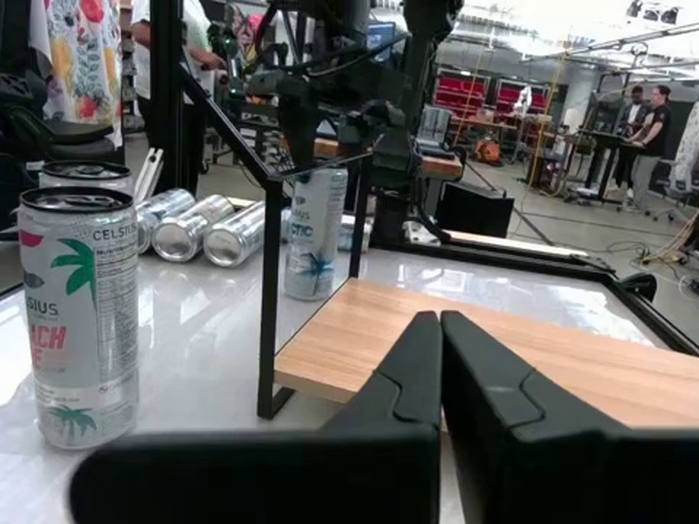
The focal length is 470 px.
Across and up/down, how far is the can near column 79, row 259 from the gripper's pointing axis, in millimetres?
Left: 182 mm; down: 32 mm
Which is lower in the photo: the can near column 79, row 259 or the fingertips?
The fingertips
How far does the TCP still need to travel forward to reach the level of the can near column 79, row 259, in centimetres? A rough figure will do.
14 cm
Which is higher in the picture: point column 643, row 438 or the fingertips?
The fingertips
